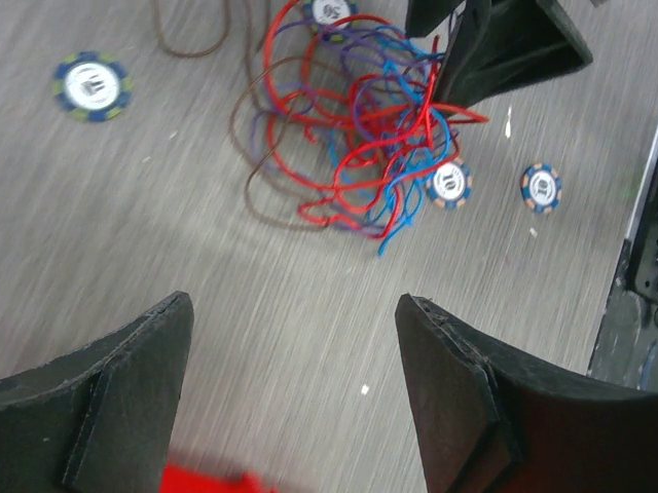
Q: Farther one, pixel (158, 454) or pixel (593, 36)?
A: pixel (593, 36)
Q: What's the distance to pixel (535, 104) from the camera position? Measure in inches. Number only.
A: 15
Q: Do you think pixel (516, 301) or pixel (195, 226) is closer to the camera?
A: pixel (195, 226)
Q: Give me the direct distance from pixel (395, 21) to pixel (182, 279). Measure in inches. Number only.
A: 9
